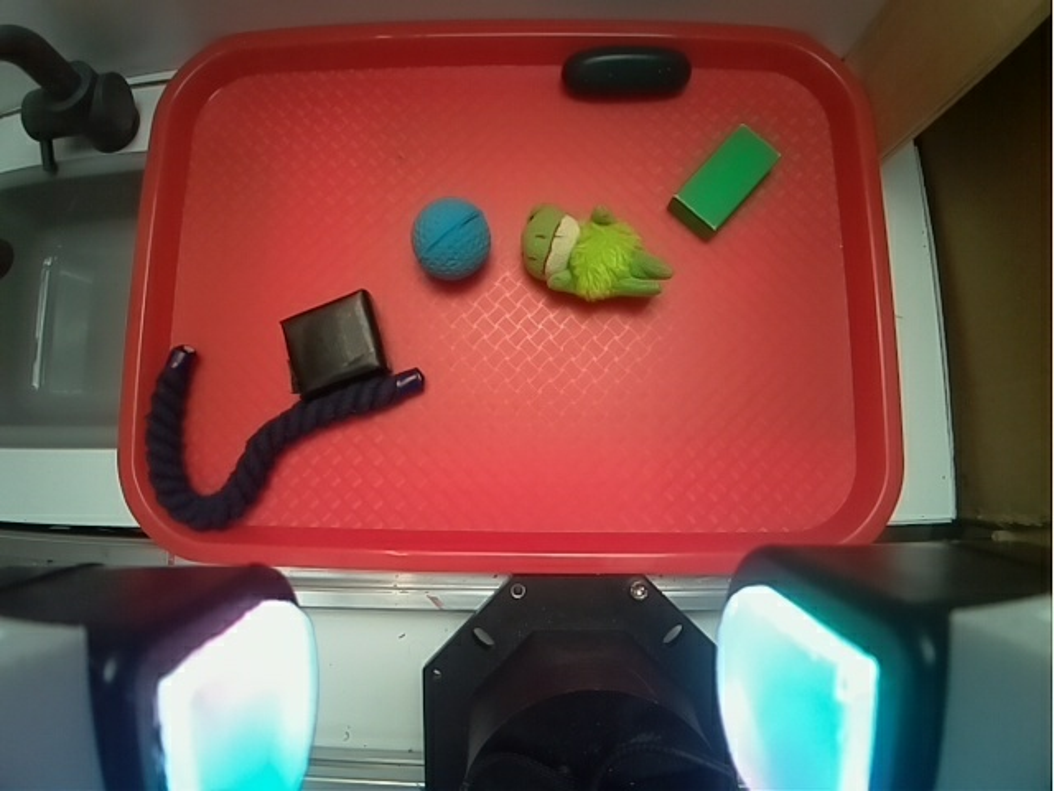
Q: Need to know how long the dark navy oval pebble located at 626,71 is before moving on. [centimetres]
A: I'd guess 7.3 cm.
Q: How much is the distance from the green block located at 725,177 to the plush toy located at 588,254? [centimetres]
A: 9.7 cm
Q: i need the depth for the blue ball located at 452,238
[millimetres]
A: I'd say 279 mm.
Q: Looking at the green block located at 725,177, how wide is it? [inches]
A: Roughly 1.2 in.
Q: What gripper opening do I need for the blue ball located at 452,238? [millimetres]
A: Maybe 40 mm.
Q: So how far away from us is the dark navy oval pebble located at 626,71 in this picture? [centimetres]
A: Looks like 29.9 cm.
